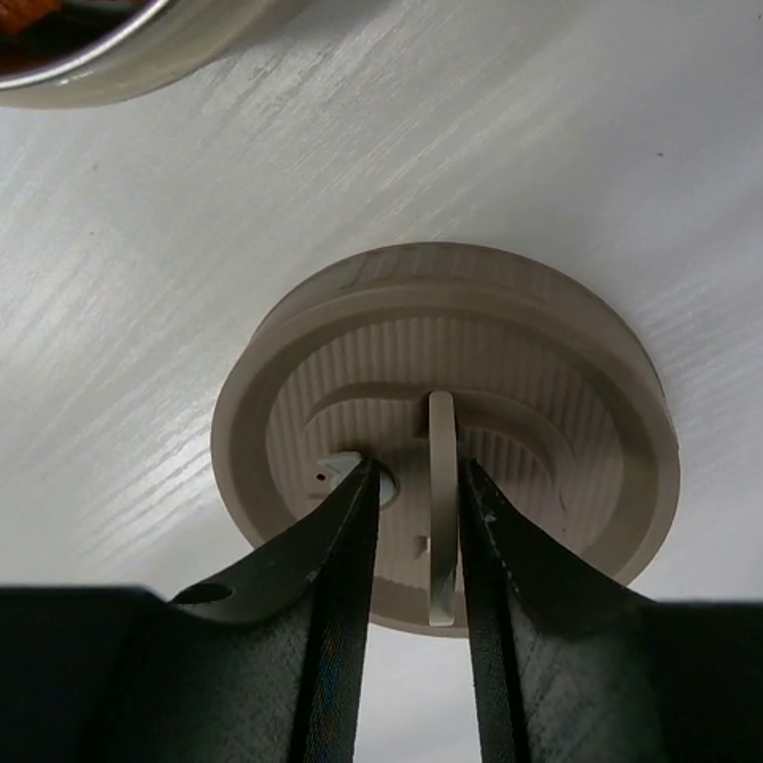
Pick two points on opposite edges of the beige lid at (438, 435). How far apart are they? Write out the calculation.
Real size: about 11.2 cm
Endpoints: (225, 501), (652, 369)
Size in the image = sqrt((652 - 225)^2 + (501 - 369)^2) = 447 px
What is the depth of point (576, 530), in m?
0.156
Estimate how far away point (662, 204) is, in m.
0.127
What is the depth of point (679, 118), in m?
0.118
